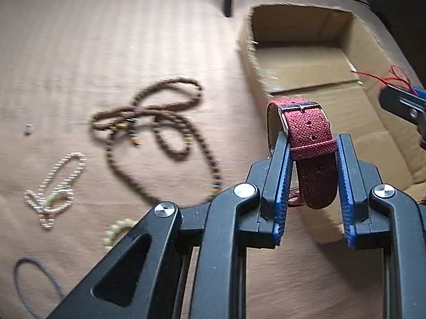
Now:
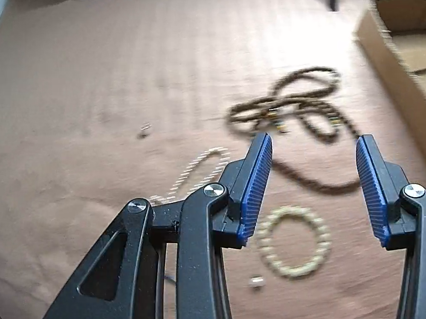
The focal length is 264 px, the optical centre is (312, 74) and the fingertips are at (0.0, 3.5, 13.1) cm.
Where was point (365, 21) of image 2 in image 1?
[243, 30]
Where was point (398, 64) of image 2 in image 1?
[257, 81]
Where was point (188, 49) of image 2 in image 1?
[74, 52]
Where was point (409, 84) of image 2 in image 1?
[266, 104]
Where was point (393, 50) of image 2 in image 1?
[254, 65]
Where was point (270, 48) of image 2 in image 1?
[147, 55]
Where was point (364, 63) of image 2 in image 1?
[240, 76]
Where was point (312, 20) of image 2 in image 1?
[199, 26]
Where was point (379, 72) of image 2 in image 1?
[252, 87]
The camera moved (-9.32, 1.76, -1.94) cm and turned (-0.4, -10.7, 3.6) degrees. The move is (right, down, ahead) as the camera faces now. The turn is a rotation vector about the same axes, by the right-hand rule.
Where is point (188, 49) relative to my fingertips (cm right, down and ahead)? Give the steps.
Same point in image 1: (74, 52)
Lens distortion: too large to triangulate
Estimated depth ≈ 28.5 cm
Right of the camera ≈ -14.6 cm
Down from the camera ≈ -2.9 cm
From the fingertips = (right, down, depth) - fingertips = (-14.6, -2.9, 28.5) - (0.0, 3.5, 13.1) = (-14.6, -6.4, 15.4) cm
Is that point where the fingertips would close? no
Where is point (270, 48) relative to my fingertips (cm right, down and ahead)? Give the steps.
Same point in image 1: (147, 55)
Lens distortion: too large to triangulate
Estimated depth ≈ 31.4 cm
Right of the camera = (x - centre x) * depth / focal length = (270 - 312) * 31.4 / 264 = -5.0 cm
Down from the camera = (y - centre y) * depth / focal length = (48 - 74) * 31.4 / 264 = -3.1 cm
From the fingertips = (right, down, depth) - fingertips = (-5.0, -3.1, 31.4) - (0.0, 3.5, 13.1) = (-5.0, -6.6, 18.3) cm
Is that point where the fingertips would close? no
